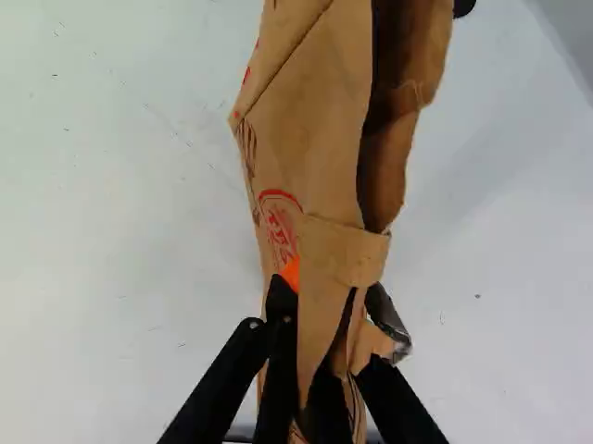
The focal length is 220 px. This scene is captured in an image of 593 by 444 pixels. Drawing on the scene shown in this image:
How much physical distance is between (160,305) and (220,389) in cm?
48.9

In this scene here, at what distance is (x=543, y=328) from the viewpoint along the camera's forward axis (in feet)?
1.614

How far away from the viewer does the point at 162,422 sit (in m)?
0.560

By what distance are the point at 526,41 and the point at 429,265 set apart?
430mm

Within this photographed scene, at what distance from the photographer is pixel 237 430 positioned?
0.564 meters

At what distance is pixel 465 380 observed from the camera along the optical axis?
525 mm

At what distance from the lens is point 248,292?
1.546 ft

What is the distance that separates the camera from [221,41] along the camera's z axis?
14.33 inches

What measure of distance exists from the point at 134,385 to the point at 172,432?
26.09 inches

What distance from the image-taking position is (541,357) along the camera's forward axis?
511 mm

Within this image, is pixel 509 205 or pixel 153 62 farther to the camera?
pixel 509 205

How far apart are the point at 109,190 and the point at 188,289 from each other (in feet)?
0.813

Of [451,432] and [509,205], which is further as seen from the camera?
[451,432]

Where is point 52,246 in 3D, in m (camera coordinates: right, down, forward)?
(-0.530, 0.034, 0.451)

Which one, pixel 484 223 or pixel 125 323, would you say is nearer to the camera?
pixel 484 223

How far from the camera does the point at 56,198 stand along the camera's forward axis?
0.427 m

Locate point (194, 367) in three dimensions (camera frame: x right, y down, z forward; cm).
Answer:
(-26.0, 32.5, 51.9)

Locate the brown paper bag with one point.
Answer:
[310, 140]
